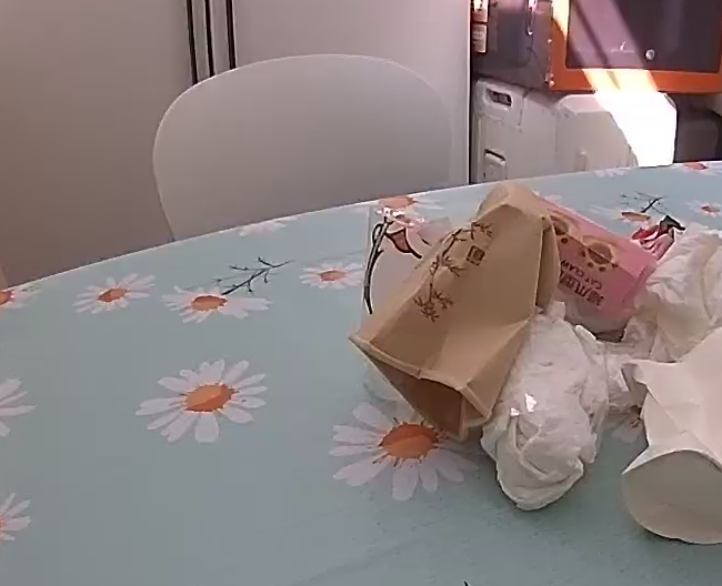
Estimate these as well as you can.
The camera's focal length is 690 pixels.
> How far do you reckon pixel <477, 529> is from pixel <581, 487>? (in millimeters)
44 mm
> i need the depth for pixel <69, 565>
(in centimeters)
21.9 cm
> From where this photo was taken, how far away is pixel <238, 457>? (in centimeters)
26.5 cm
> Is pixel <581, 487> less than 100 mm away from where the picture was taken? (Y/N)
N
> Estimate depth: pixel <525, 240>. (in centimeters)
23.5 cm
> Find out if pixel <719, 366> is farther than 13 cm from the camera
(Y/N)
Y
